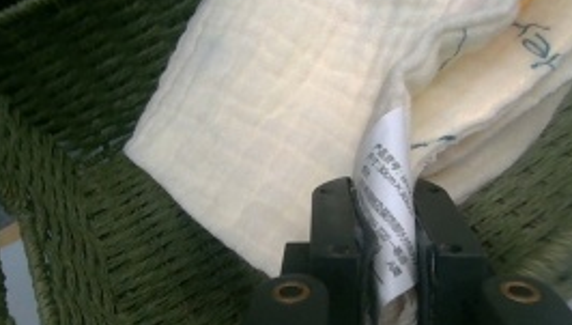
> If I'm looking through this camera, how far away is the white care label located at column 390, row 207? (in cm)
About 8.7 cm.
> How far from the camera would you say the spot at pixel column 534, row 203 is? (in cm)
About 24.2 cm.
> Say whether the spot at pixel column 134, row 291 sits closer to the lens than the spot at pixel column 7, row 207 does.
No.
